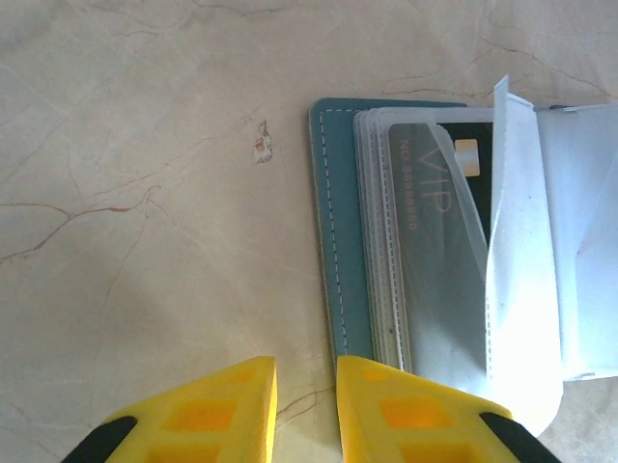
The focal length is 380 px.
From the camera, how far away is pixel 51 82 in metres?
0.082

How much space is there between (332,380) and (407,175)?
62mm

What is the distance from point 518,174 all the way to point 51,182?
4.95 inches

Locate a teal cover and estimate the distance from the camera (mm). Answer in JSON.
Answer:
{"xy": [339, 241], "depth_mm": 105}

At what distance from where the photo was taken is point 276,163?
4.05 inches

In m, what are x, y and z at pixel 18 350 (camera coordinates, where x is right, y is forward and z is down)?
(-0.060, 0.079, 0.025)

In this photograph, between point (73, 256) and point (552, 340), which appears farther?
point (552, 340)

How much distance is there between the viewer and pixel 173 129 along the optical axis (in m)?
0.092

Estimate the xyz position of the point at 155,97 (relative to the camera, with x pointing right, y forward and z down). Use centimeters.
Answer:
(-3.6, 9.1, -3.3)

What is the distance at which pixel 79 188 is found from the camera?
84 millimetres

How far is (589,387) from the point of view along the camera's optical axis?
0.157 meters

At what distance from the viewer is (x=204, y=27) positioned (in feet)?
0.314

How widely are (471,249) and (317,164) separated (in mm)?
48

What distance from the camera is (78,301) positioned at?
0.084 m

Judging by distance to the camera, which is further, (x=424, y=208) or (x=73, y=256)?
(x=424, y=208)

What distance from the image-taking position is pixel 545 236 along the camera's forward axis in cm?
11.7

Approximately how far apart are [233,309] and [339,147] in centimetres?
5.2

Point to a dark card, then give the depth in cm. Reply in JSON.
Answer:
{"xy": [438, 221], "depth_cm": 10.4}

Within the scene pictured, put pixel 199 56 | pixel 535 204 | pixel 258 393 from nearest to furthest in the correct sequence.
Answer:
pixel 258 393
pixel 199 56
pixel 535 204
